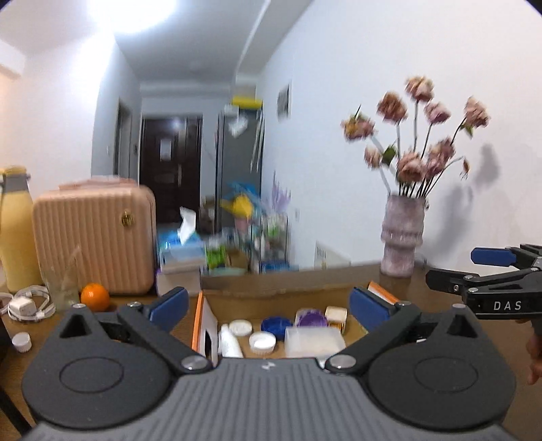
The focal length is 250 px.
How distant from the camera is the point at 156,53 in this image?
2.62 meters

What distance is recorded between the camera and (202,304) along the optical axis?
371 millimetres

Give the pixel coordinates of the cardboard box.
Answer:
(288, 291)

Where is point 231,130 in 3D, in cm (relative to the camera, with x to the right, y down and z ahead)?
(-47.4, -115.4, 289.5)

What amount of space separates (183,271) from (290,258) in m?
1.71

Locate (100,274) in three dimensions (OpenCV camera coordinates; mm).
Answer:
(-362, 103, 443)

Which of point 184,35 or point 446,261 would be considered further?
point 184,35

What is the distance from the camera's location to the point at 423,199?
61.9cm

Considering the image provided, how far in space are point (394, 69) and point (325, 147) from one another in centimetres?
74.2

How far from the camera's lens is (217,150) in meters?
2.96

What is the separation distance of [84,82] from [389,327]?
3.15m

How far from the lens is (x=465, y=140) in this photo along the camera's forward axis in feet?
1.95

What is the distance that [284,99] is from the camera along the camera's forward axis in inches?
86.39

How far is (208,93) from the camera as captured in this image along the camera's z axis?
4146 millimetres

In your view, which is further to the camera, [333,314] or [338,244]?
[338,244]

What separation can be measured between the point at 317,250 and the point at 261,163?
1.74 metres

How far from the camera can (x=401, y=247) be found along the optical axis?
25.72 inches

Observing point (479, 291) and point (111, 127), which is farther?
point (111, 127)
